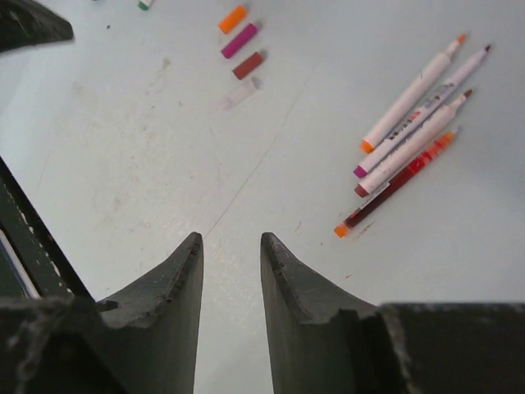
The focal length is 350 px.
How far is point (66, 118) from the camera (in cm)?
47.3
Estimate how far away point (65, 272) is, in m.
0.449
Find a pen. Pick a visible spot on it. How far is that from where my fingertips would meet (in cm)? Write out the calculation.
Where the fingertips would meet: at (230, 240), depth ~ 14.9 cm
Pen: at (438, 65), depth ~ 26.9 cm
Ahead = object depth - fingertip depth = 26.9 - 14.9 = 12.0 cm
Right of the fingertips ~ 15.9 cm
Down from the fingertips ~ -12.0 cm
Distance = sqrt(ahead**2 + right**2 + down**2) = sqrt(12.0**2 + 15.9**2 + (-12.0)**2) = 23.3 cm
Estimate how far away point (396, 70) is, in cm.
29.1
